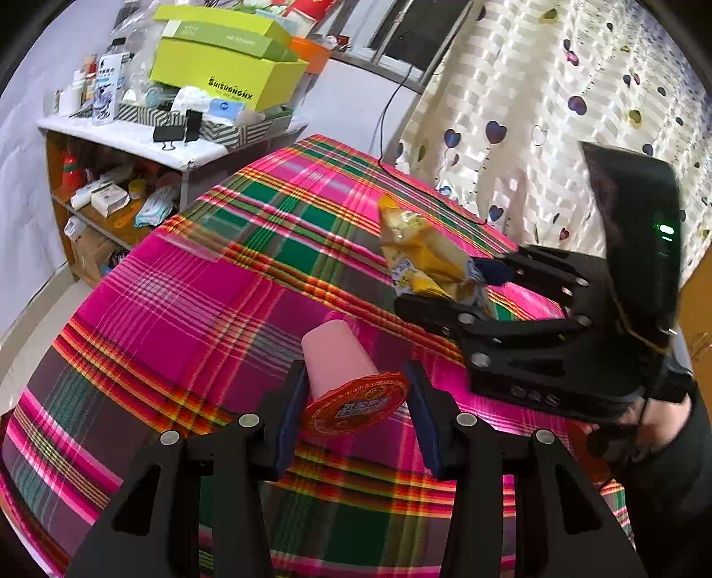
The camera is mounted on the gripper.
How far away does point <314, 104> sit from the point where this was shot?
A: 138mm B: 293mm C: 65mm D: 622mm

D

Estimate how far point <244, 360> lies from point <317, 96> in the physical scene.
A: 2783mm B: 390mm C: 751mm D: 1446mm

C

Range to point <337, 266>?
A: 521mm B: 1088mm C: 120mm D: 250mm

D

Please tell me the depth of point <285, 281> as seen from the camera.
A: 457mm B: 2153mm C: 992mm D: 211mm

D

